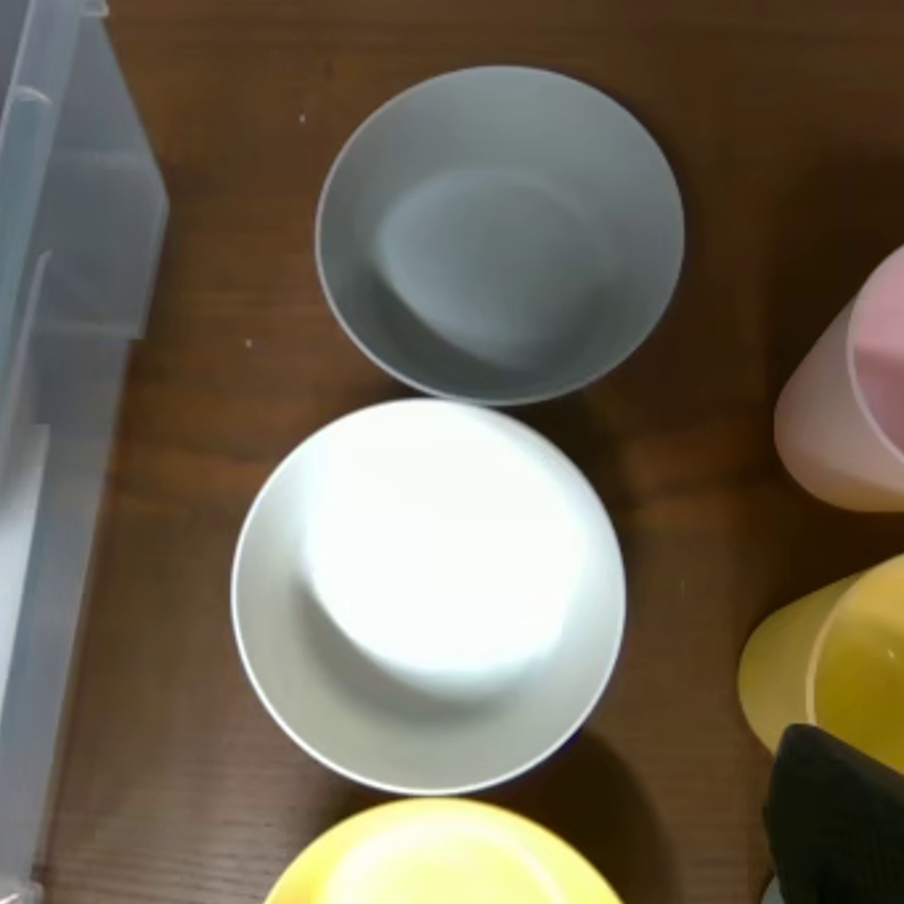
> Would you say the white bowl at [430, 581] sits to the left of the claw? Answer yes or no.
no
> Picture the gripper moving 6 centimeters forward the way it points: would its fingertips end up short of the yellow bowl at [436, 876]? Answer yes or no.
yes
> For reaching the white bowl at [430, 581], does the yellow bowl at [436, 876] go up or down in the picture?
up
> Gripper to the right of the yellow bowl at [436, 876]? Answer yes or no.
no
